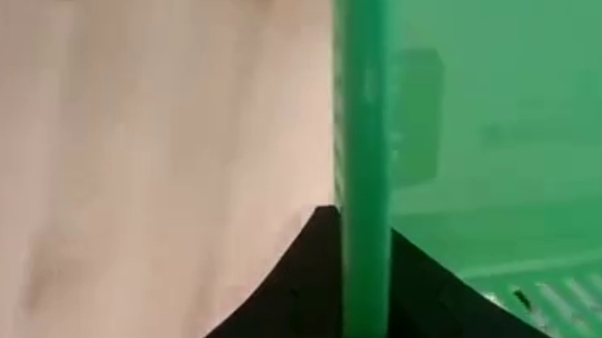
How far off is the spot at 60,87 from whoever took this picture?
20.7 centimeters.
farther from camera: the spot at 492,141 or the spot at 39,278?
The spot at 39,278.
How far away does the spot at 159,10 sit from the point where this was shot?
22.6 centimeters.
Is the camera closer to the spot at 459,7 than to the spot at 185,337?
Yes.
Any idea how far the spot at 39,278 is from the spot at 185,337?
8.5 centimeters.
